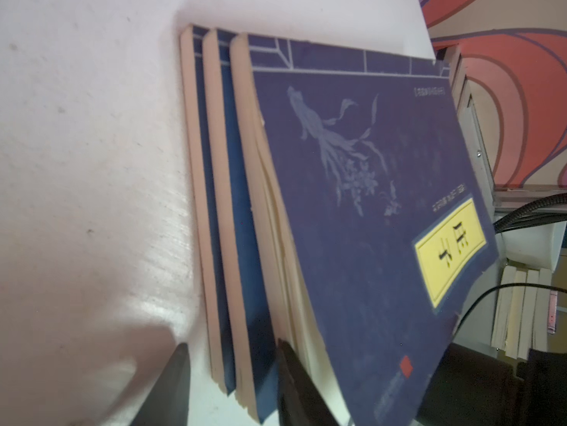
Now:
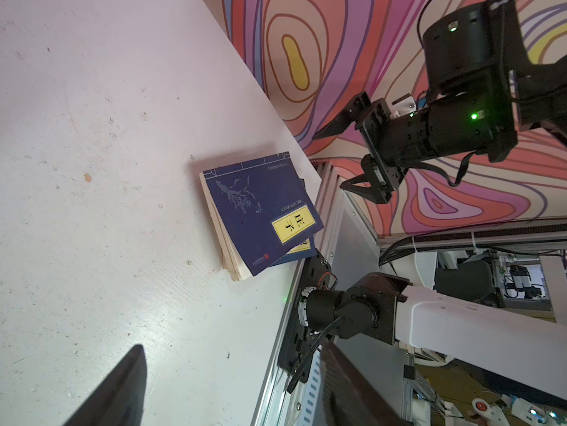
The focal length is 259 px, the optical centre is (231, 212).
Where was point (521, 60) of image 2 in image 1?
moved
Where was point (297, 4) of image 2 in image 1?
out of view
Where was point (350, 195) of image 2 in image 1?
[477, 114]
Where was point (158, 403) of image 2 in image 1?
out of view
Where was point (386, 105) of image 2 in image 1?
out of view
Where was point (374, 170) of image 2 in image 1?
moved
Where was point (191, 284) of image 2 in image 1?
out of view
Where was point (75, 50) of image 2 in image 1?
out of view
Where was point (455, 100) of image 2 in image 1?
moved
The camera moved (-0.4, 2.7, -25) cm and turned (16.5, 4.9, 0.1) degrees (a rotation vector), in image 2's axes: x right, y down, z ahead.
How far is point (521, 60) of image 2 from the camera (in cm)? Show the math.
In image 1: it moved, so can't triangulate
Depth ≈ 23.3 cm
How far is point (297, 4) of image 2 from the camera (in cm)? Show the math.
In image 1: out of view, so can't triangulate
Depth ≈ 39.7 cm
